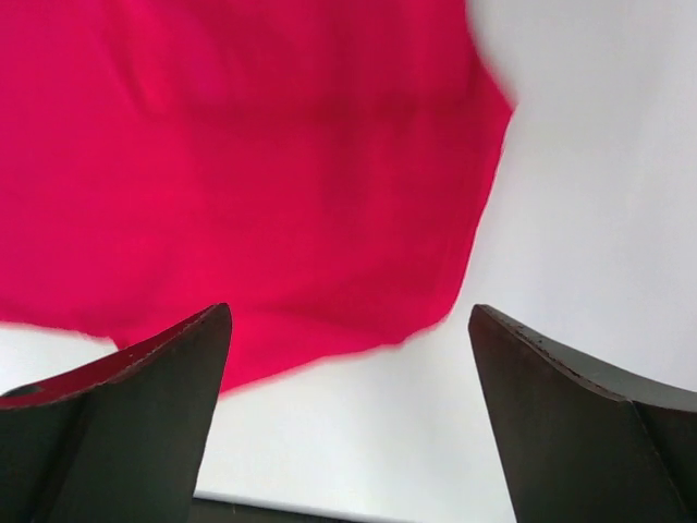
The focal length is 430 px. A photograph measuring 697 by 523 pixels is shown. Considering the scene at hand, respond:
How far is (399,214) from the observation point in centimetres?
22.5

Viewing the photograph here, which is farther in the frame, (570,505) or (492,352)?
(492,352)

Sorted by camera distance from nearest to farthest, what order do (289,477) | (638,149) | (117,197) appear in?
(638,149) < (117,197) < (289,477)

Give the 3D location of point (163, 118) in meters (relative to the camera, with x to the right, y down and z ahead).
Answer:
(-0.104, -0.080, 0.231)

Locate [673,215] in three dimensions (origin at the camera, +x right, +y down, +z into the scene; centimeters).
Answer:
(15.3, -2.4, 20.1)

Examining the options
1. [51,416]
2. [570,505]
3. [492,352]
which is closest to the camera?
[51,416]

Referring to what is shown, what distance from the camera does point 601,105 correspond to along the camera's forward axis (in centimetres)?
19.1

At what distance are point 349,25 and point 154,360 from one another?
0.559ft

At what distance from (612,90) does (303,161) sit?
0.149 meters

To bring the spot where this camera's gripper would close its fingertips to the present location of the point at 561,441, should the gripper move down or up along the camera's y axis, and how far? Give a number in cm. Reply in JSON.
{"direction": "down", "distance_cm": 1.9}

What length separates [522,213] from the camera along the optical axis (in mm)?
216

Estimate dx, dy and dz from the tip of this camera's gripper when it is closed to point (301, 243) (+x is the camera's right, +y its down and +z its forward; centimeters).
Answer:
(-2.9, -2.9, 9.5)

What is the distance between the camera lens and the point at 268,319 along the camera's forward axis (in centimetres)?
26.8

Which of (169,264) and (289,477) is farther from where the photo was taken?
(289,477)

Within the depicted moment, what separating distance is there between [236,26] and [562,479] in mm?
222

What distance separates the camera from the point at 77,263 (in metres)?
0.288

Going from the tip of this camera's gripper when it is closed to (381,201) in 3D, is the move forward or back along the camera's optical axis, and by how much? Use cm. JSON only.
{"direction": "forward", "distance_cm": 7.5}

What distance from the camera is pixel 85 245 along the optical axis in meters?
0.281

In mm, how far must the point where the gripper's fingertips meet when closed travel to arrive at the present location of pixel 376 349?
108

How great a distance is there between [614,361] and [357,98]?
19.9 centimetres

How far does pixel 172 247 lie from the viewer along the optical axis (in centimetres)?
26.5

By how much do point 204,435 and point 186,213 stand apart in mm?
162

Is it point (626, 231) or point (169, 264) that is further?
point (169, 264)

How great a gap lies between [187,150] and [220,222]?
44 millimetres

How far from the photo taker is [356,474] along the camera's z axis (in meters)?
0.316

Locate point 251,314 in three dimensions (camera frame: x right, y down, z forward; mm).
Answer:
(-65, 32, 270)

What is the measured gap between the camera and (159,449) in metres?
0.096
